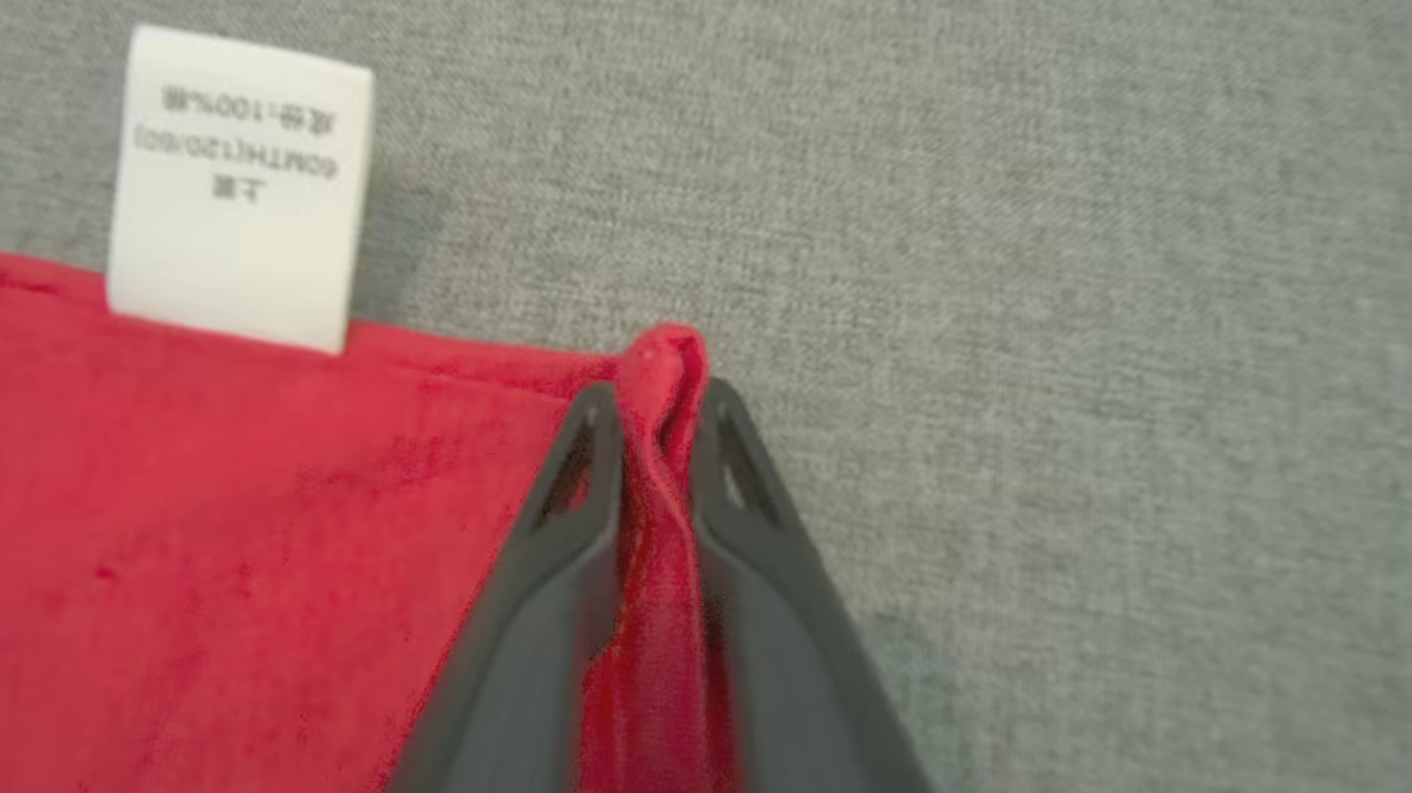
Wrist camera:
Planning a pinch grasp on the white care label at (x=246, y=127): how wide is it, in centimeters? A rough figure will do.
About 3 cm
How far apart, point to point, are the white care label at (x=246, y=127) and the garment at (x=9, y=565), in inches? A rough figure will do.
About 2 in
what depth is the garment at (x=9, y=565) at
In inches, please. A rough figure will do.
About 4 in
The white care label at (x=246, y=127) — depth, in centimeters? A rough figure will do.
About 9 cm
